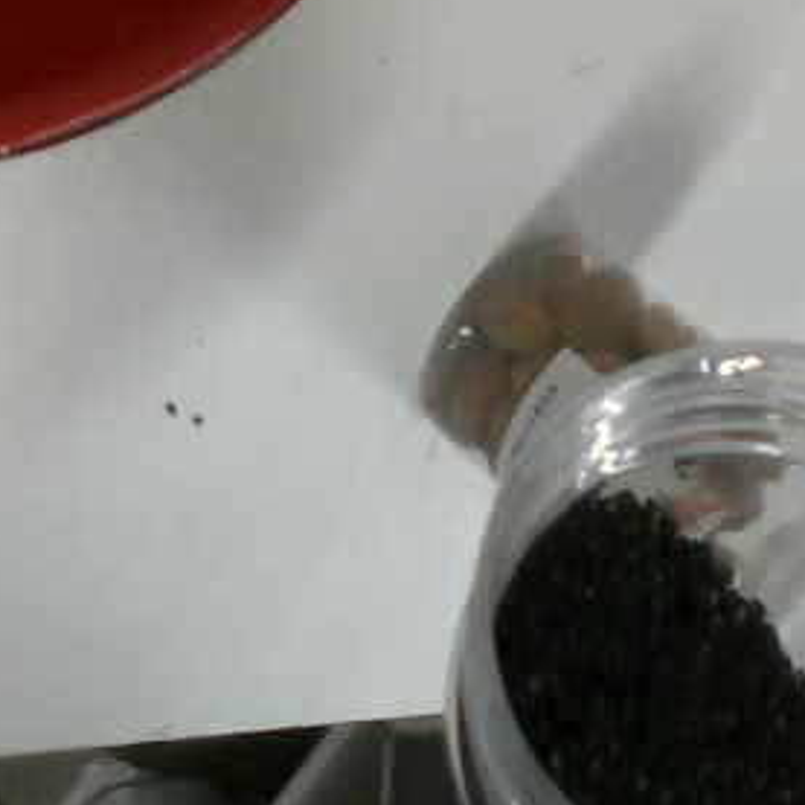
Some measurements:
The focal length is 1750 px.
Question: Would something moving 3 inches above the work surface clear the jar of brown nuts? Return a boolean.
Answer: True

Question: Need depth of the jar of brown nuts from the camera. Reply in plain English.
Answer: The camera is 16.9 inches from the jar of brown nuts.

